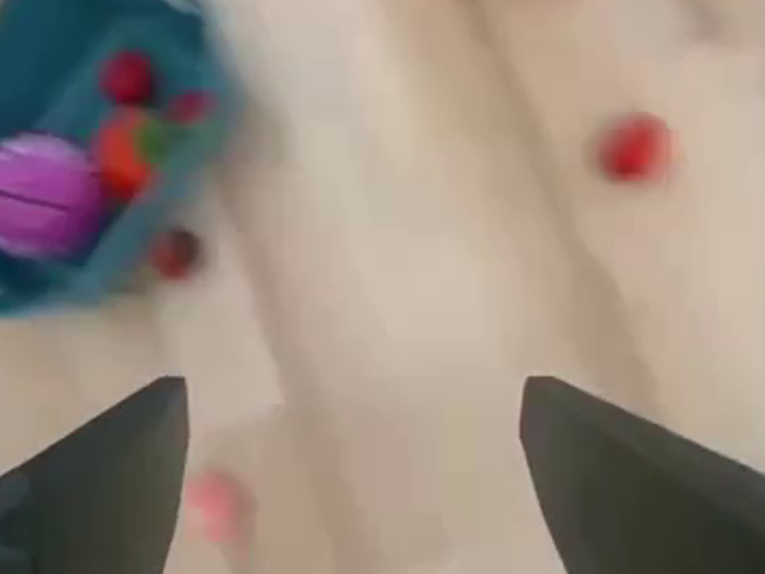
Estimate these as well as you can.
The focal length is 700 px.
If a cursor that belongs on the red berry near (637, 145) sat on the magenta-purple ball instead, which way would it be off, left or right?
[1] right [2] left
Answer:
[2] left
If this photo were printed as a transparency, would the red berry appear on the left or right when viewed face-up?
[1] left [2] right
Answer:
[2] right
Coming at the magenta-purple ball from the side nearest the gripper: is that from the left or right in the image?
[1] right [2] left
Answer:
[1] right
